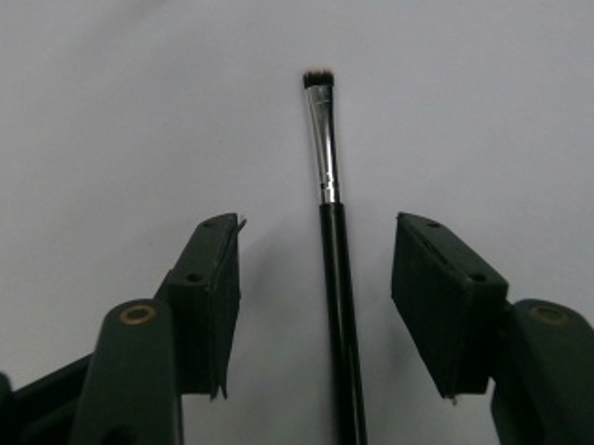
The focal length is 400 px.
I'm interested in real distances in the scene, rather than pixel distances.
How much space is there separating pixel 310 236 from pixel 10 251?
0.098m

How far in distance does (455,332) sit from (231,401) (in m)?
0.069

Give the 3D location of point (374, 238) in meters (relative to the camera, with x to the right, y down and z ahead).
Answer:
(0.023, 0.005, 0.123)

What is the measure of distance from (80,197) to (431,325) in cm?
11.3

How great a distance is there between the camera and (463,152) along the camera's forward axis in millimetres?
128

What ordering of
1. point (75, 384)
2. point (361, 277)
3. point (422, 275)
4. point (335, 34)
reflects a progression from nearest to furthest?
point (75, 384) → point (422, 275) → point (361, 277) → point (335, 34)

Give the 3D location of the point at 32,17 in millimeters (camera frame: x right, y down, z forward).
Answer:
(-102, -79, 148)

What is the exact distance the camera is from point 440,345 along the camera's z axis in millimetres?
78

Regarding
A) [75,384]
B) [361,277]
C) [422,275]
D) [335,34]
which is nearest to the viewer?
[75,384]

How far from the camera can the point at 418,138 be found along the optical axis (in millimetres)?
130

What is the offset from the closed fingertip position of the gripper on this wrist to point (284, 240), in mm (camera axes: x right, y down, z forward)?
(-7, -2, 9)

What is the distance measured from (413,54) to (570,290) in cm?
8.7

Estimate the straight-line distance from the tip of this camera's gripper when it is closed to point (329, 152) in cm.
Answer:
3.3

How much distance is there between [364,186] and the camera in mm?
127

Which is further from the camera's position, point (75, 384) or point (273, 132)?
point (273, 132)

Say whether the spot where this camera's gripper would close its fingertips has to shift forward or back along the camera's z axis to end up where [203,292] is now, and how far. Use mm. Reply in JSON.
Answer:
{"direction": "back", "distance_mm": 45}

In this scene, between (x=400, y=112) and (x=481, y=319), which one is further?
(x=400, y=112)

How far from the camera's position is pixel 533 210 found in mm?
123

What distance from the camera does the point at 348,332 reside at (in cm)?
11.3

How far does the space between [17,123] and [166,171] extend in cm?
6.0

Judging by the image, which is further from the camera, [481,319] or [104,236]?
[104,236]

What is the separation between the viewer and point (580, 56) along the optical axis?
0.135 metres

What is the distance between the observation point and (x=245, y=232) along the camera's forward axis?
4.89 inches

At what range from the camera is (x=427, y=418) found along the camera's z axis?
0.110 meters

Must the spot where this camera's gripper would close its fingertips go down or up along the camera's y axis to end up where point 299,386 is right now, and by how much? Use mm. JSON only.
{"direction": "down", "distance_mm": 38}

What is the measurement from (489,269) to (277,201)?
0.226ft

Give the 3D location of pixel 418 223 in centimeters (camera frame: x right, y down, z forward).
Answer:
(2.7, 0.0, 9.1)
